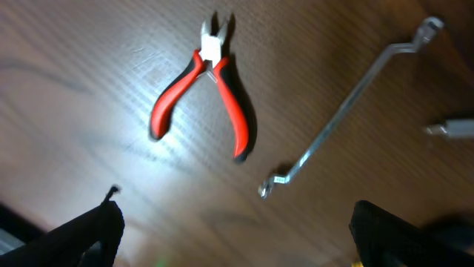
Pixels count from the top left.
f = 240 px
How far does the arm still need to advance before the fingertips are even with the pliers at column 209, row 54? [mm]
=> about 99 millimetres
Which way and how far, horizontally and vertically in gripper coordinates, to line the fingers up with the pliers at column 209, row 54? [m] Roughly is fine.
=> left 0.02 metres, up 0.05 metres
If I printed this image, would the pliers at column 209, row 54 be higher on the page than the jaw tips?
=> yes
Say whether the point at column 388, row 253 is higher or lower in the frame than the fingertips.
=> lower
